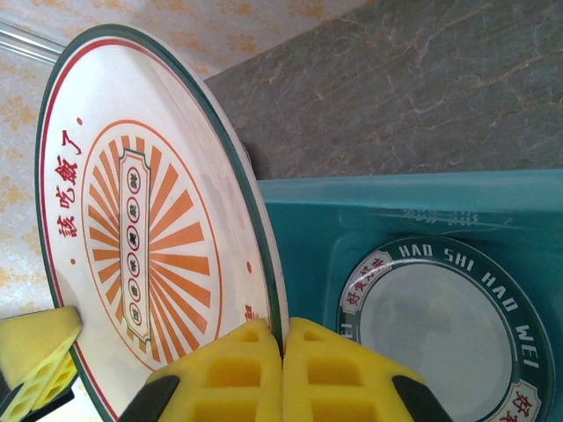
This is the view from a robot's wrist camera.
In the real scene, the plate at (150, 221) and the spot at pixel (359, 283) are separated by 253 millimetres, point to point.
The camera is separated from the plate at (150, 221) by 138 millimetres.
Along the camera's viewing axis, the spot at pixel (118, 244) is 160 millimetres out.
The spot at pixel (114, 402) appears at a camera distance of 173 millimetres.
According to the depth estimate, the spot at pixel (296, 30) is 486 millimetres from the camera.
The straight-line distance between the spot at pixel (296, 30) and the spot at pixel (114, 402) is 482 millimetres.
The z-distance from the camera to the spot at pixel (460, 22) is 324 millimetres.
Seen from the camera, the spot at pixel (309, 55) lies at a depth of 473 millimetres.
